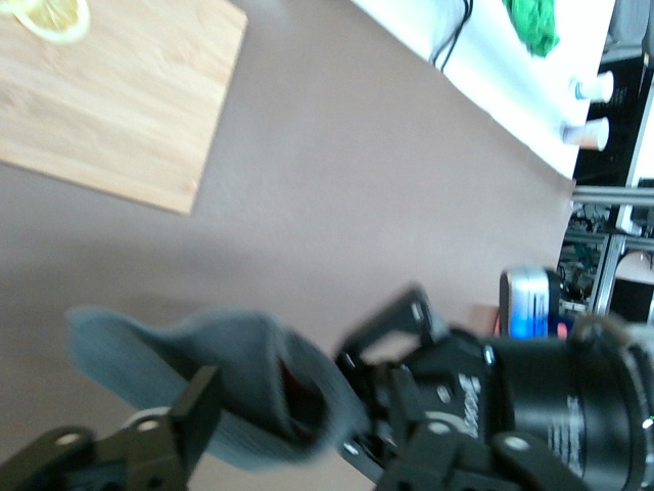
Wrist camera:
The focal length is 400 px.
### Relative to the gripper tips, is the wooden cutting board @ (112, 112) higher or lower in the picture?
In the picture, the wooden cutting board @ (112, 112) appears higher than the gripper tips.

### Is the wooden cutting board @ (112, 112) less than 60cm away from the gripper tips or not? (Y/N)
Y

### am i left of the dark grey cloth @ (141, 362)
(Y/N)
N

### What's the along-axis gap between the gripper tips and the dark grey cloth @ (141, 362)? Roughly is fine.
About 0.02m along the axis.

